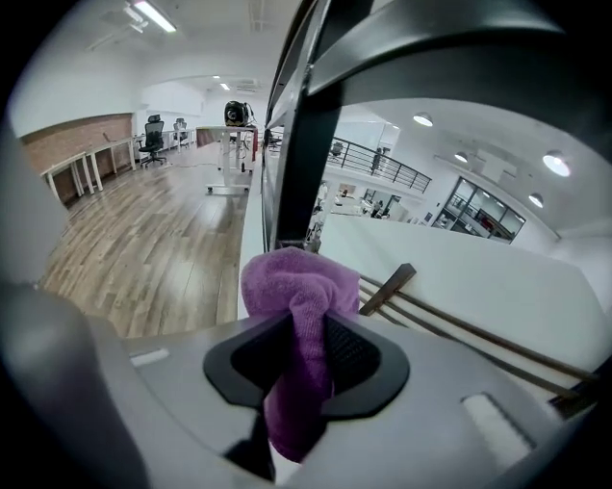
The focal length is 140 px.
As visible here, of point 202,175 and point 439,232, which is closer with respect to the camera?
point 439,232

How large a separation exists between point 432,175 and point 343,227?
649.7cm

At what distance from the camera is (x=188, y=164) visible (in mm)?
2523

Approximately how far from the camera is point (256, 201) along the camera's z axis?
1.37m

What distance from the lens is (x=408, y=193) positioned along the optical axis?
5.23 m

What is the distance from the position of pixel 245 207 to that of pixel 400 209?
809.6 centimetres

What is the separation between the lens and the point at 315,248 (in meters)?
3.71

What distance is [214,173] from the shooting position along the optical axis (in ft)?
7.05

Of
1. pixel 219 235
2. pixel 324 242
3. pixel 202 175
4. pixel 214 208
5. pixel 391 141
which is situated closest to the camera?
pixel 219 235

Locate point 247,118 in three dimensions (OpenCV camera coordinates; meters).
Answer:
(-0.923, -1.950, 1.737)

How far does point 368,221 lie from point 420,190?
241.65 inches

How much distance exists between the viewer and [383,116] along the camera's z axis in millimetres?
3245

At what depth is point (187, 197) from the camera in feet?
4.66

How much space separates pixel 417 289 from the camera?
125.7 cm

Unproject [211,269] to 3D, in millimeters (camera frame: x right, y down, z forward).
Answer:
(-594, 156, 813)

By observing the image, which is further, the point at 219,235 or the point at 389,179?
the point at 389,179

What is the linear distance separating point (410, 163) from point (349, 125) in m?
3.75
